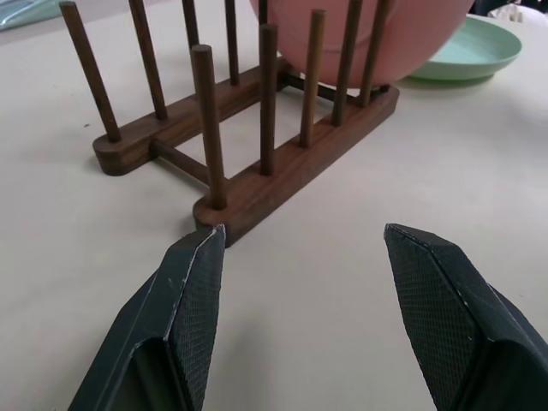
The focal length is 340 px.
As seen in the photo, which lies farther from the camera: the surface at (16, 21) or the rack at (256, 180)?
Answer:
the surface at (16, 21)
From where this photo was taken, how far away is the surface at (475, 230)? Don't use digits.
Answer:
nineteen centimetres
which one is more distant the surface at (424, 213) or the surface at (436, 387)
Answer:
the surface at (424, 213)
